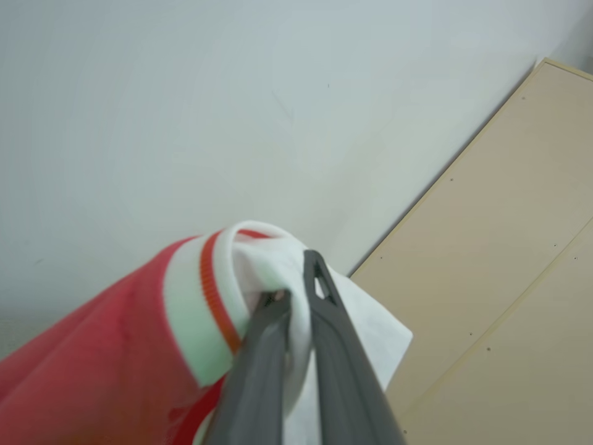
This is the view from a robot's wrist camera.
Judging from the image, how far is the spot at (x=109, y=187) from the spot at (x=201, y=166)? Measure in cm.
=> 17.2
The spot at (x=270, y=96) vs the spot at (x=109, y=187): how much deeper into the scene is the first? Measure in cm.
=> 12.6
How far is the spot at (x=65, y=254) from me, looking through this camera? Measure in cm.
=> 51.6
